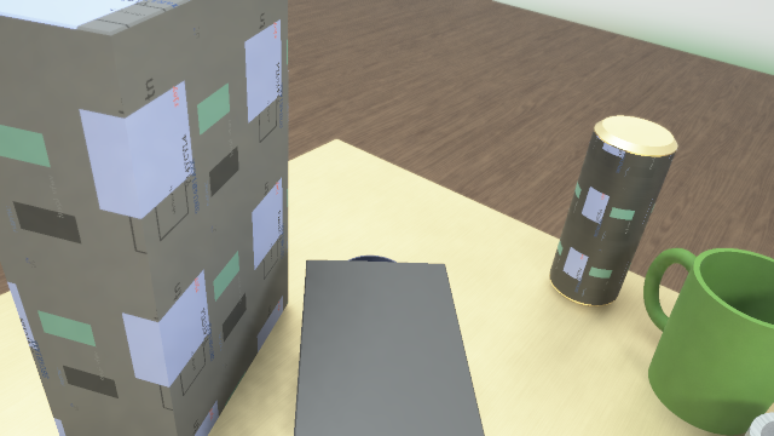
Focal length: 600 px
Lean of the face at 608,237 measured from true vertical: 0°
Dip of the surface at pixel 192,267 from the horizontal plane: 90°
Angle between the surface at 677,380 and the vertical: 2°
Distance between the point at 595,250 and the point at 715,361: 4 inches
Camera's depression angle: 34°
